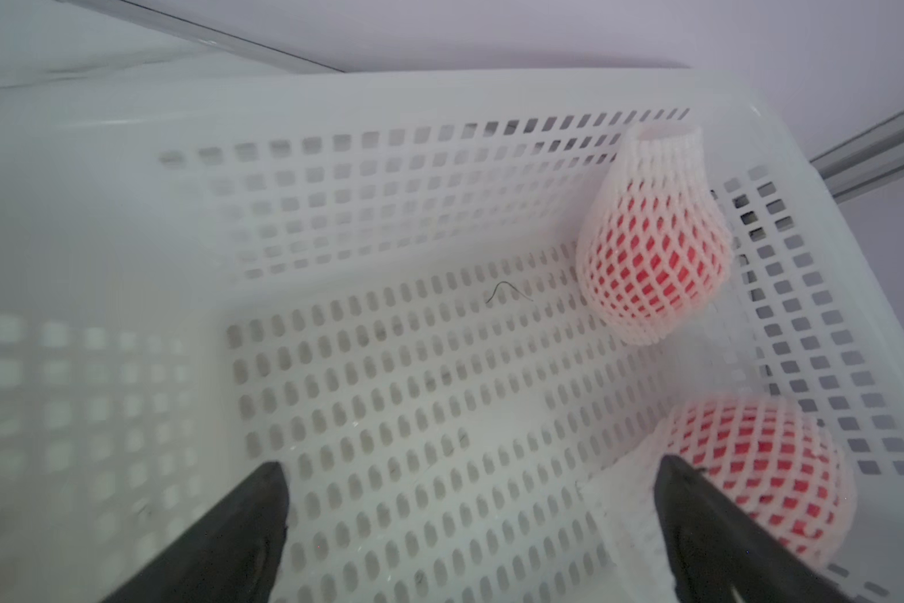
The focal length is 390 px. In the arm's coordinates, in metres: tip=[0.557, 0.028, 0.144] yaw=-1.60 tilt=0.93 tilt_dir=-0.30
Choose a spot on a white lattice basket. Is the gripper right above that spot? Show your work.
White lattice basket: at (400, 102)
Going straight down, the gripper lands at: (392, 461)
Offset right in the image: about -0.023 m, ignoring height (the point only appears right of the landing spot because of the viewpoint)
Offset up in the image: about 0.118 m
Image right, in the arm's axes = (cos(yaw), sin(yaw)) = (cos(-1.60), sin(-1.60)) = (-0.029, -1.000)
Image up, in the arm's axes = (-sin(yaw), cos(yaw)) = (1.000, -0.029)
Move = offset right * image right + offset up * image up = -0.023 * (-0.029, -1.000) + 0.118 * (1.000, -0.029) = (0.119, 0.020) m
Goal = tip + move = (0.557, 0.028) + (0.119, 0.020) = (0.676, 0.048) m
Distance to move = sqrt(0.119^2 + 0.020^2) = 0.121 m
Lined up (within 0.02 m)? 0.121 >= 0.02, so no
